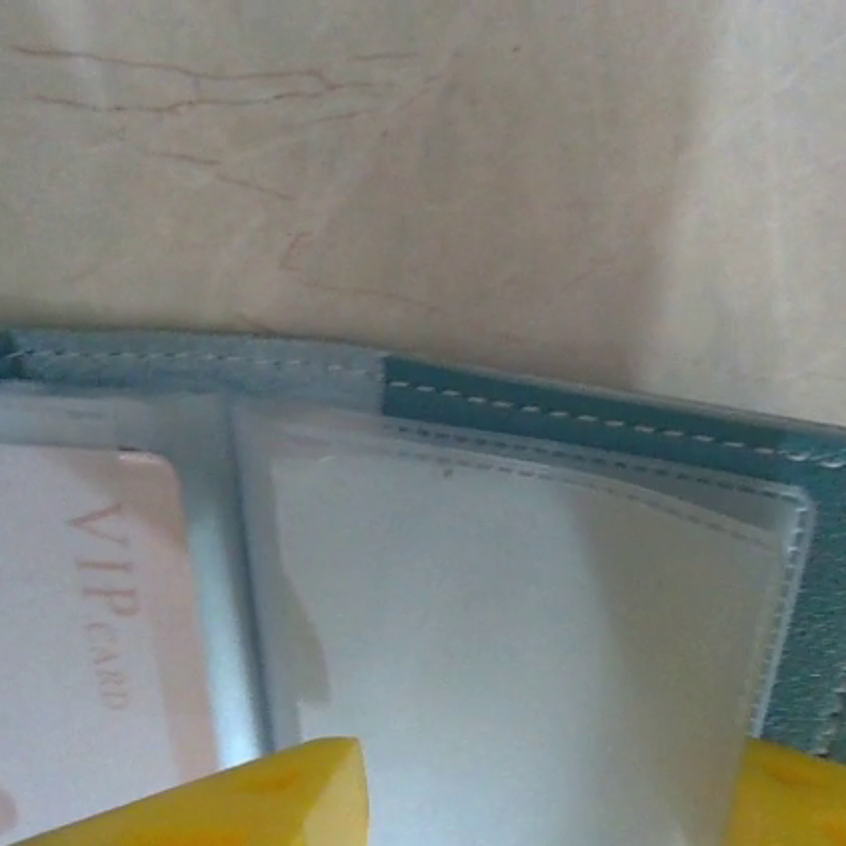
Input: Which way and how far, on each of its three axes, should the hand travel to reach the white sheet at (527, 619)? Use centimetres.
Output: 0.0 cm left; 1.2 cm up; 1.5 cm forward
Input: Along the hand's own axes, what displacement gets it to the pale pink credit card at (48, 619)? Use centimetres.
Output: 6.2 cm left; 1.3 cm up; 1.4 cm forward
